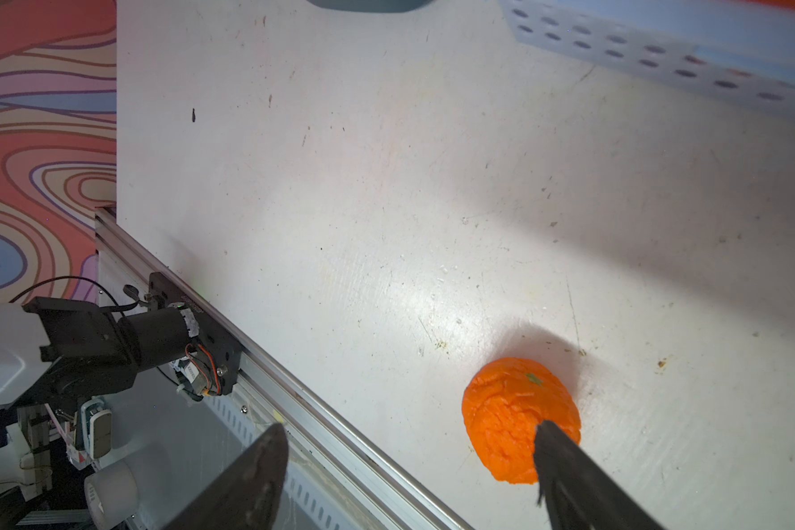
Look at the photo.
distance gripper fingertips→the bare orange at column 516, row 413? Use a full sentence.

The gap from the gripper tips to the bare orange at column 516, row 413 is around 86 millimetres.

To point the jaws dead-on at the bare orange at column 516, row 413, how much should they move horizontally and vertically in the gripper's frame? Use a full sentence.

The sideways and vertical offset from the gripper's axis to the bare orange at column 516, row 413 is 53 millimetres right and 47 millimetres down.

